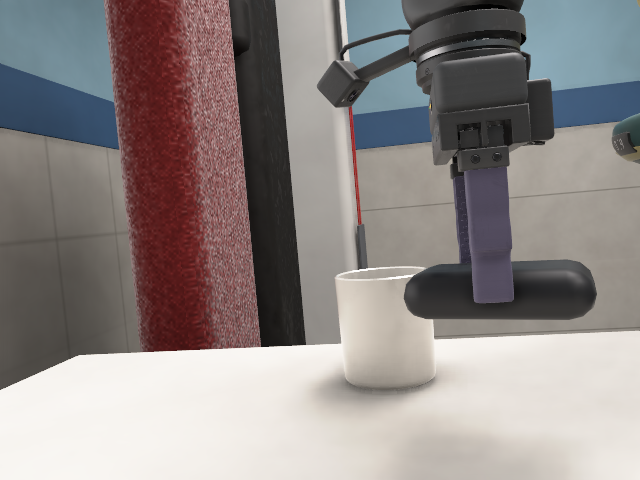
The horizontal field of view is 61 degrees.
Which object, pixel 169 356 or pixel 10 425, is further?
pixel 169 356

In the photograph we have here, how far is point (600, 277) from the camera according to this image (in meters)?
2.33

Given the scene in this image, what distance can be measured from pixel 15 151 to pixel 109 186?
41.9 centimetres

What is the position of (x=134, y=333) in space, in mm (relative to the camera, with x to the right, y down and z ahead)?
(-636, 320, 1854)

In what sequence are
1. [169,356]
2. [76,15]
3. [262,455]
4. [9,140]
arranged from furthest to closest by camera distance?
[76,15]
[9,140]
[169,356]
[262,455]

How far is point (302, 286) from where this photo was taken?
1945 millimetres

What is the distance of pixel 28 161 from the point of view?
140.7 cm

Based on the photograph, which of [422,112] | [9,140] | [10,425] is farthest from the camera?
[422,112]

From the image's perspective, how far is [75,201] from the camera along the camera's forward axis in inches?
62.54

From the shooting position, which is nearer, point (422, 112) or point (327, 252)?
point (327, 252)

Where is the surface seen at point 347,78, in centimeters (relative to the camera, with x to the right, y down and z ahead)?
(1.8, -10.6, 35.4)

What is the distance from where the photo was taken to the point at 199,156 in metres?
0.93

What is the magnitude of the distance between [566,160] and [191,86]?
1.90m

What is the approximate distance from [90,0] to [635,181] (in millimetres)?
2204

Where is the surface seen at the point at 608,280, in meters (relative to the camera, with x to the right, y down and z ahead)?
(1.240, 0.174, 2.326)

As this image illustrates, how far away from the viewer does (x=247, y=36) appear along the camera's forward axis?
1.27 meters

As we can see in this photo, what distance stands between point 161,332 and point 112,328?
0.93 m

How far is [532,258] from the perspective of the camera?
2375 millimetres

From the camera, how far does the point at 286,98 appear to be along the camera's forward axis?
75.26 inches

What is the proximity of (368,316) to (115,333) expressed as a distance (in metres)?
1.48

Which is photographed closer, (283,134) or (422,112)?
(283,134)

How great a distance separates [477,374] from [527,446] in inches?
5.77

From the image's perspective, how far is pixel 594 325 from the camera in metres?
2.35
